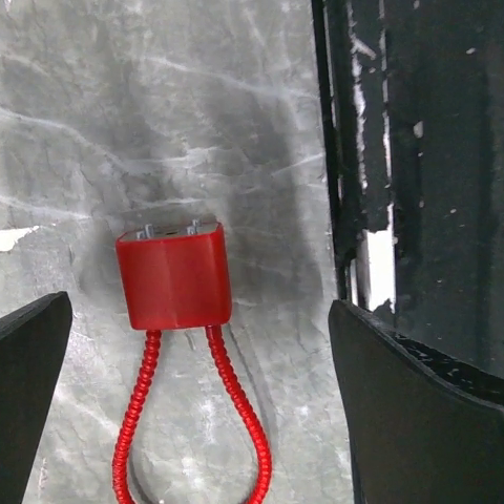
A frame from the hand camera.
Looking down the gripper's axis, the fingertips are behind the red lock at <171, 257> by 0.006 metres.
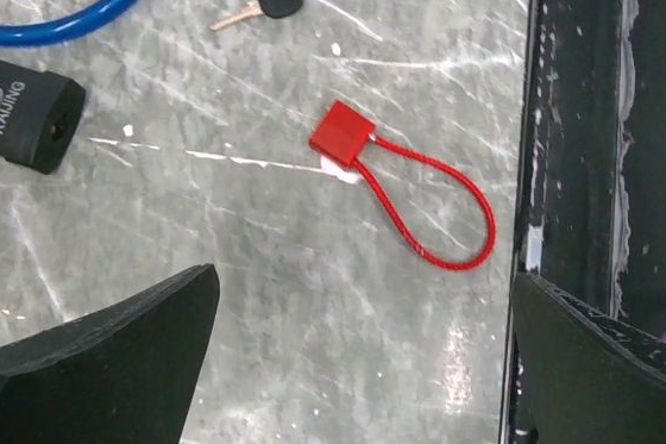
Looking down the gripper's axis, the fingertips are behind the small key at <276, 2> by 0.245 metres.
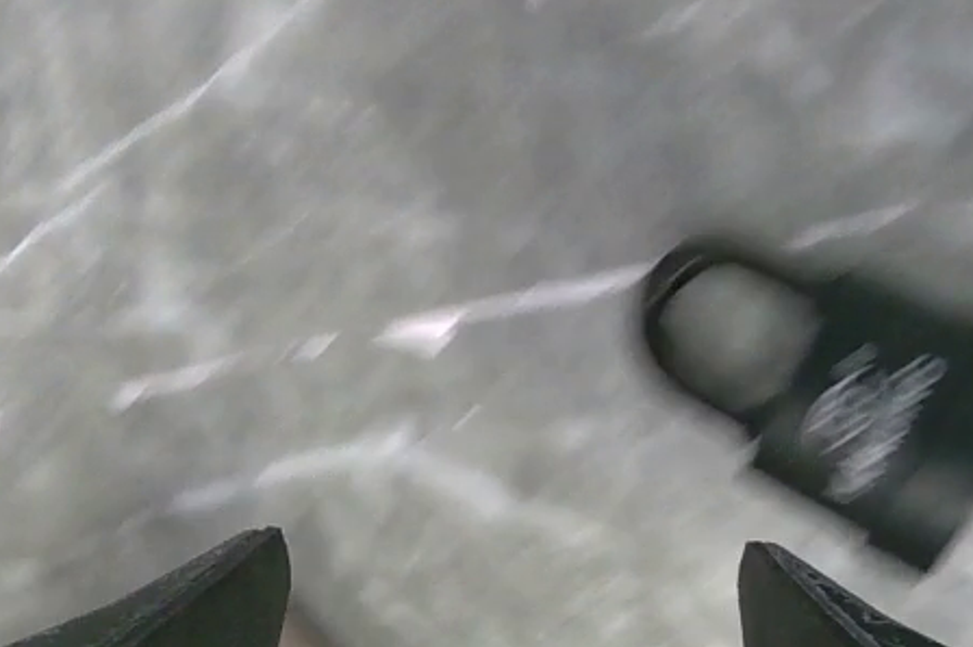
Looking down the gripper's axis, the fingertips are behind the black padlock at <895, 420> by 0.047 metres.
